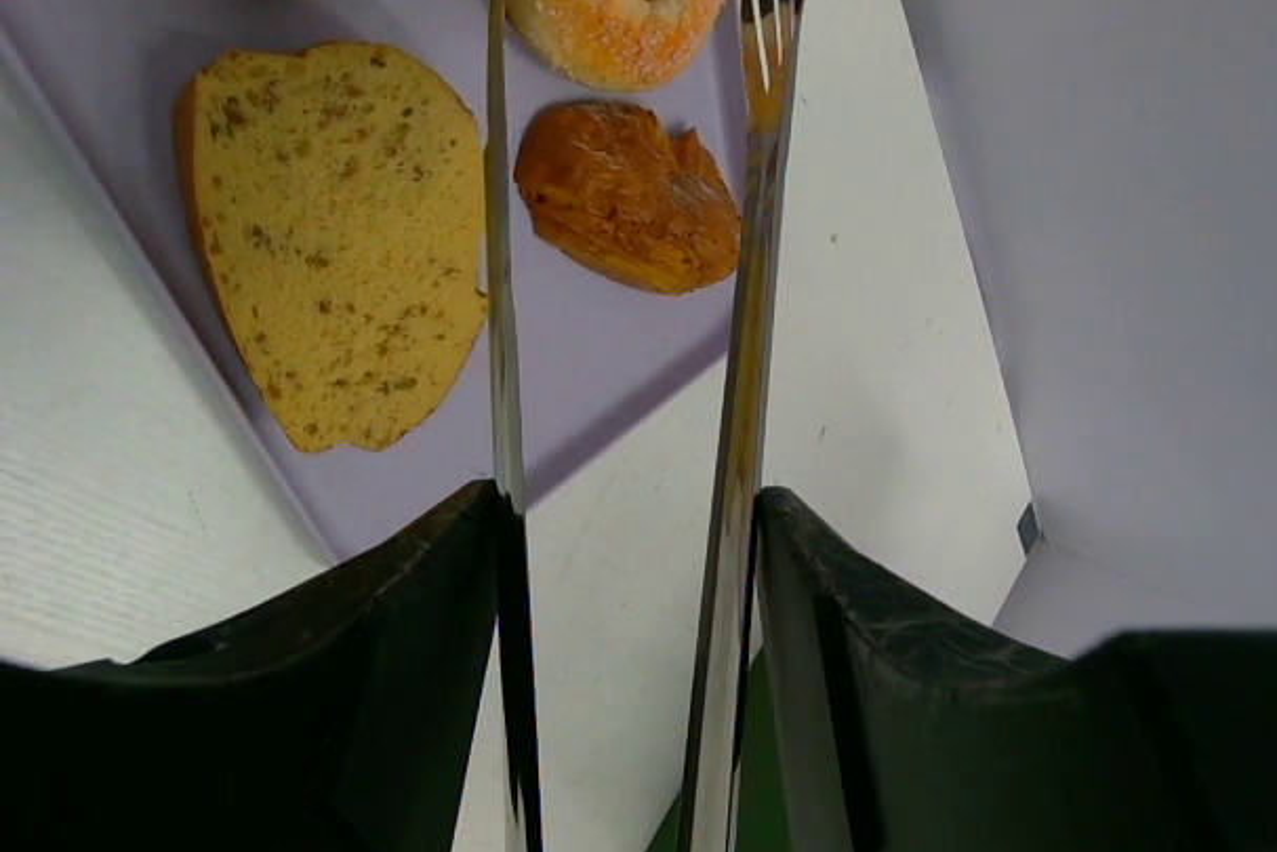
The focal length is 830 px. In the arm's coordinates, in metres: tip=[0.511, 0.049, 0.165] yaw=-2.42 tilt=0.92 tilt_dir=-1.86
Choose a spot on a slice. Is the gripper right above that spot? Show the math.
Slice: pixel (329, 160)
Spot straight below the gripper: (318, 346)
Error right in the picture ≈ 0.011 m
Error up in the picture ≈ 0.047 m
Picture right, in the arm's axes = (cos(yaw), sin(yaw)) = (cos(-2.42), sin(-2.42)) = (-0.751, -0.661)
Picture up, in the arm's axes = (-sin(yaw), cos(yaw)) = (0.661, -0.751)
Move = error right · picture right + error up · picture up = 0.011 · (-0.751, -0.661) + 0.047 · (0.661, -0.751) = (0.023, -0.043) m
Target = tip + move = (0.511, 0.049) + (0.023, -0.043) = (0.534, 0.006) m
Distance to move = √(0.023² + (-0.043)²) = 0.049 m
Lined up (within 0.02 m)? 0.049 ≥ 0.02, so no
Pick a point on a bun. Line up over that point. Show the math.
Bun: pixel (634, 200)
Spot straight below the gripper: (318, 346)
Error right in the picture ≈ 0.114 m
Error up in the picture ≈ 0.022 m
Picture right, in the arm's axes = (cos(yaw), sin(yaw)) = (cos(-2.42), sin(-2.42)) = (-0.751, -0.661)
Picture up, in the arm's axes = (-sin(yaw), cos(yaw)) = (0.661, -0.751)
Move = error right · picture right + error up · picture up = 0.114 · (-0.751, -0.661) + 0.022 · (0.661, -0.751) = (-0.071, -0.092) m
Target = tip + move = (0.511, 0.049) + (-0.071, -0.092) = (0.440, -0.043) m
Distance to move = √((-0.071)² + (-0.092)²) = 0.116 m
Lined up before moving (within 0.02 m)? 0.116 ≥ 0.02, so no
